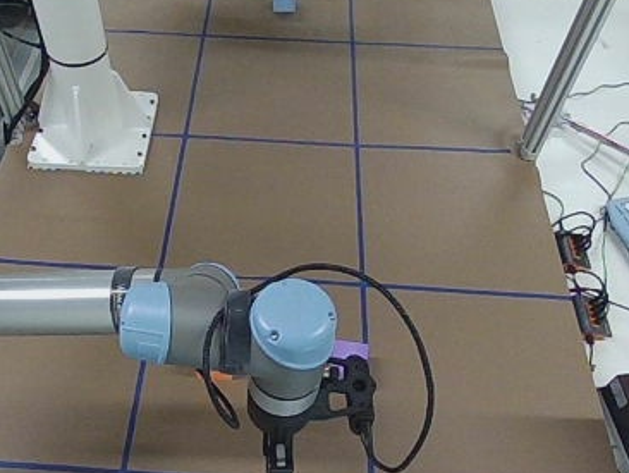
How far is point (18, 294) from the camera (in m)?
0.706
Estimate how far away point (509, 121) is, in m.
1.509
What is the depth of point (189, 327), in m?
0.561
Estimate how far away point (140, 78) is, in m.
1.605
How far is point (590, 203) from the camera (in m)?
1.501
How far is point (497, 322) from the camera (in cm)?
118.8
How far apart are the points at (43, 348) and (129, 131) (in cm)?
57.0
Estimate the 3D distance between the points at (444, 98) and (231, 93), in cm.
52.6
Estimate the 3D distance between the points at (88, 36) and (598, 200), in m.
1.201
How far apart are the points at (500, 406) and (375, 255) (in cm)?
37.4
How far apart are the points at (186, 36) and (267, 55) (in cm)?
23.1
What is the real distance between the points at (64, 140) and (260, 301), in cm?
105.1
